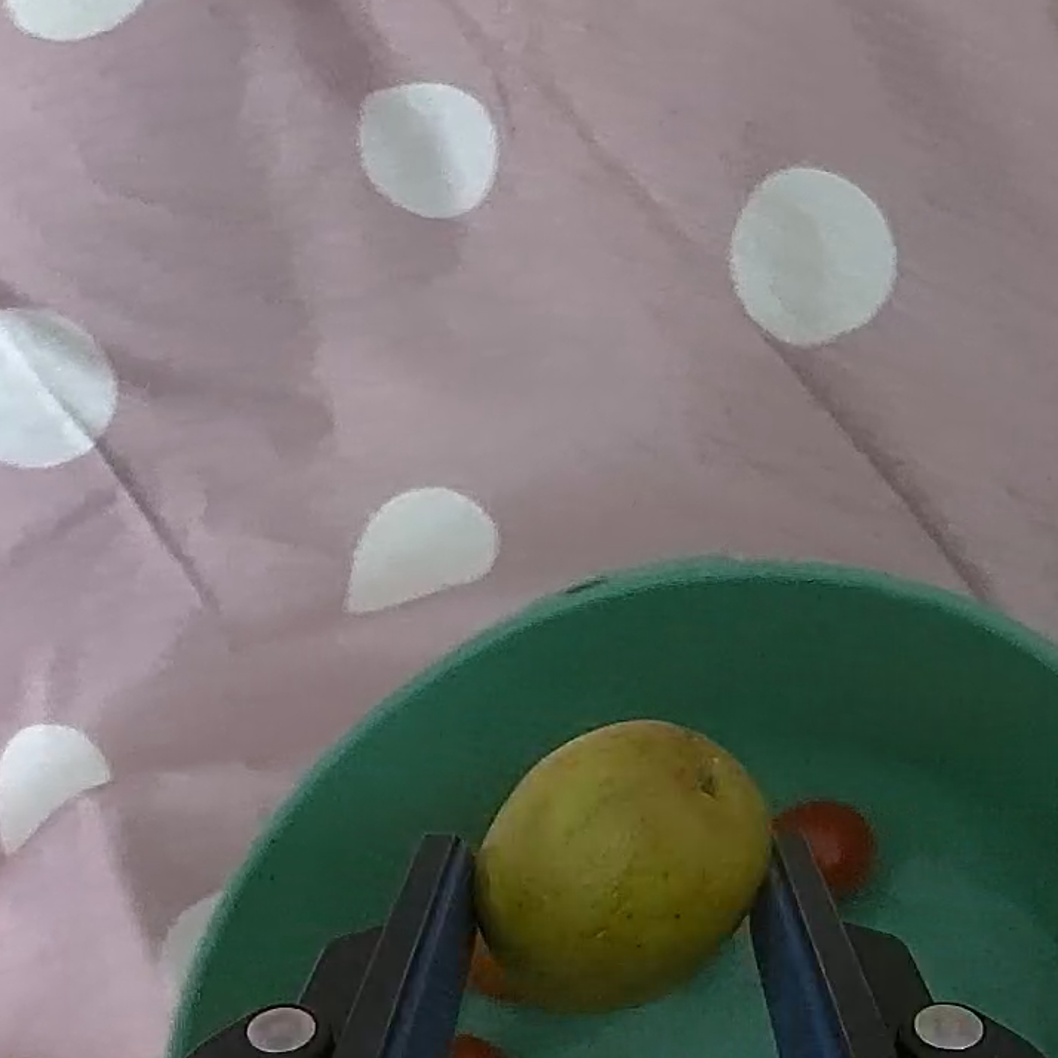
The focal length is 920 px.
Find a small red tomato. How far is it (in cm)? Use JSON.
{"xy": [842, 846], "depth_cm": 20.5}
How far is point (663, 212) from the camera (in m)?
0.337
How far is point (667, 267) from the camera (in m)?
0.342
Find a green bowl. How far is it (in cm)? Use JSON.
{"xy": [1055, 879], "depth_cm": 17.2}
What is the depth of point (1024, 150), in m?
0.270
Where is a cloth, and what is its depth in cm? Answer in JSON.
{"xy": [594, 123], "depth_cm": 33.6}
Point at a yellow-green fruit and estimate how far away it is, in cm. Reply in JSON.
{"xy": [627, 852], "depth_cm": 10.0}
